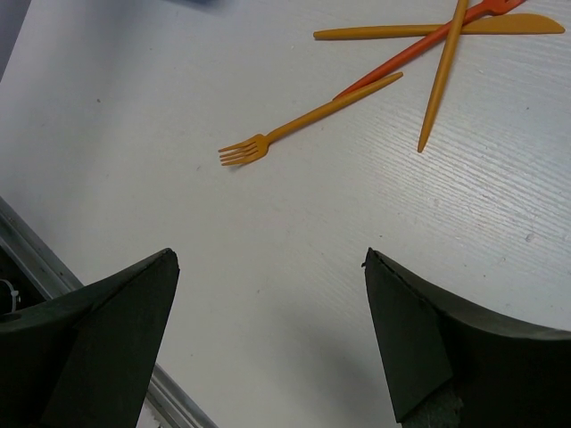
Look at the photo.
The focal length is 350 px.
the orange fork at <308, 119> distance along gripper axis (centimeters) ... 18.6
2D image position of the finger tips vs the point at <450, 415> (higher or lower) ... higher
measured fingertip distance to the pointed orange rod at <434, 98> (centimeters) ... 20.3
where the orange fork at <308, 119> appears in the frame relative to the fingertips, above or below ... above
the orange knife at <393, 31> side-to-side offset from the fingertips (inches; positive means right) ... +3.7
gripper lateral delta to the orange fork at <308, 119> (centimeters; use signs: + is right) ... +2.5
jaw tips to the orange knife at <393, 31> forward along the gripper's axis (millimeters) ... 221
